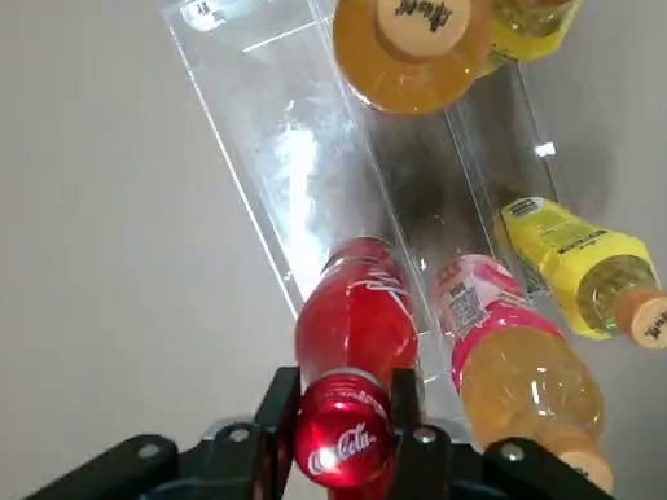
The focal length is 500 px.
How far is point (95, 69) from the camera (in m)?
0.438
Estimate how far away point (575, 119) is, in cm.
44.9
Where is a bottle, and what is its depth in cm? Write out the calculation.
Position in the image: (597, 270)
Opposite edges: (557, 299), (637, 240)
Apparent span = √((637 - 557)² + (299 - 240)²) = 99 px
Physical span ≈ 5.9 cm
Distance = focal length × physical span / apparent span = 500 × 5.9 / 99 = 29.8 cm
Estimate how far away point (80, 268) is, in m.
0.479
